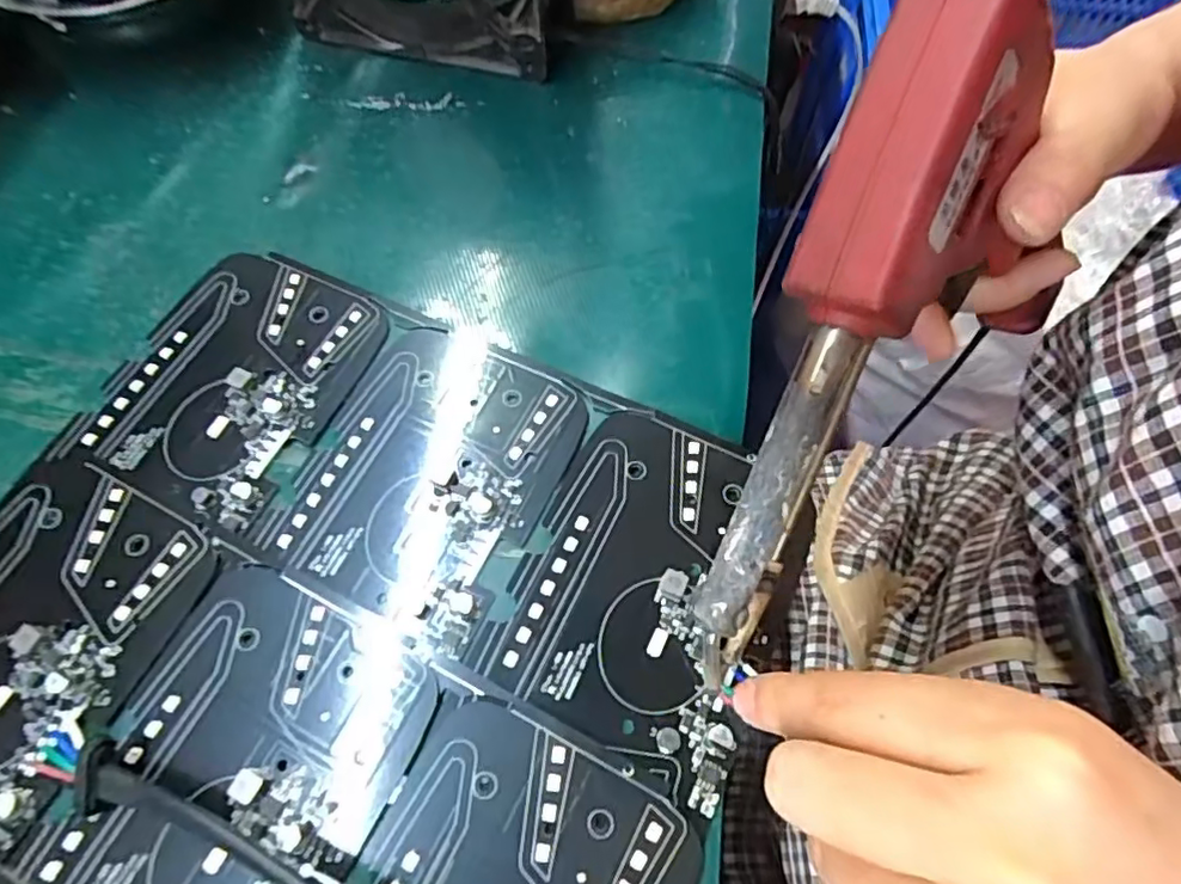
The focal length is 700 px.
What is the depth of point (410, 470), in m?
0.223
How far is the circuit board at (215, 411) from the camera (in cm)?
23.8
